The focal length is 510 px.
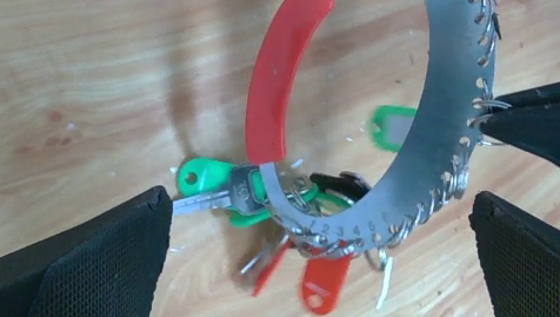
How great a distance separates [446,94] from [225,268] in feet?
0.49

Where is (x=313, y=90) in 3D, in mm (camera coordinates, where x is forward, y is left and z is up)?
(289, -20, 39)

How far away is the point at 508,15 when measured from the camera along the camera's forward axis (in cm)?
36.4

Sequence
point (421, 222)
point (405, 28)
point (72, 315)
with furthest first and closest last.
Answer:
point (405, 28) > point (421, 222) > point (72, 315)

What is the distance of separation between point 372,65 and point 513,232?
211 millimetres

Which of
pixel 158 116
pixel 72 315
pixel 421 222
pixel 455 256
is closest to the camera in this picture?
pixel 72 315

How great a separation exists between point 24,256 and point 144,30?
16.5cm

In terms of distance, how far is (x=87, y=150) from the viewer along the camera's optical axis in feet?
0.77

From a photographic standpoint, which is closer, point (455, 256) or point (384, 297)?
point (384, 297)

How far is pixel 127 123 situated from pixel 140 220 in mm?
126

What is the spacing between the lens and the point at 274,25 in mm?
203

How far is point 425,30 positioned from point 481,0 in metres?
0.15

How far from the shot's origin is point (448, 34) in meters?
0.19

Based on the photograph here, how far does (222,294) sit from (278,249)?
1.47 inches

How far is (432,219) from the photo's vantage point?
0.35 metres

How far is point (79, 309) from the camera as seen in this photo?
0.10 meters

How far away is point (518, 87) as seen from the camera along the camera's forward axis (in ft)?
1.24

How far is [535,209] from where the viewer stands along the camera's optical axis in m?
0.41

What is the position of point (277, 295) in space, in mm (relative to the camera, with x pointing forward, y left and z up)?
(294, 1, -77)

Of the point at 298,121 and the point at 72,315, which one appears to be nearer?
the point at 72,315

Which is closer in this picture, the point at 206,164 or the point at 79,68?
the point at 79,68

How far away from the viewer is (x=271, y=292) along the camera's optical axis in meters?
0.29

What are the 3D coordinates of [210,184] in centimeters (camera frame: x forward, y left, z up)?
(25.7, 3.4, -1.3)
